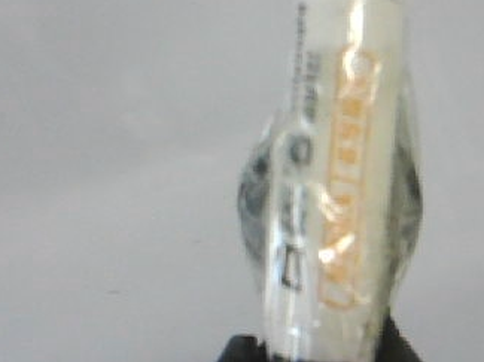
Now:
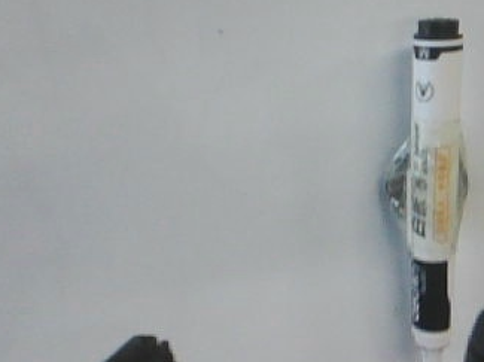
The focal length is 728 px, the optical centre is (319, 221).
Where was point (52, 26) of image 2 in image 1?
out of view
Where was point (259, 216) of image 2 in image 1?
[5, 127]
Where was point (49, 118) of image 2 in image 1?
out of view
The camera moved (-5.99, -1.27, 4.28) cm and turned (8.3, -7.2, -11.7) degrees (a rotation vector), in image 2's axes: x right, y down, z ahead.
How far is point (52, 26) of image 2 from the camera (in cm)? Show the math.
In image 1: out of view, so can't triangulate
Depth ≈ 24.2 cm
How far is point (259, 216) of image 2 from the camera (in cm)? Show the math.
In image 1: (5, 127)
Lens distortion: small
With the camera's turn undone = (5, 127) rotated by (-8.3, 7.2, 11.7) degrees = (125, 185)
Disparity in x = 125 - 259 = -134 px
Pixels from centre = 125 - 319 = -194 px
Depth = (focal length · move right - pixels from centre · move ahead) / disparity = (728 · (-5.99) - (-194) · 4.28) / (-134) = (-4360.72 - (-830.32)) / (-134) = -3530.4 / (-134) = 26.3 cm
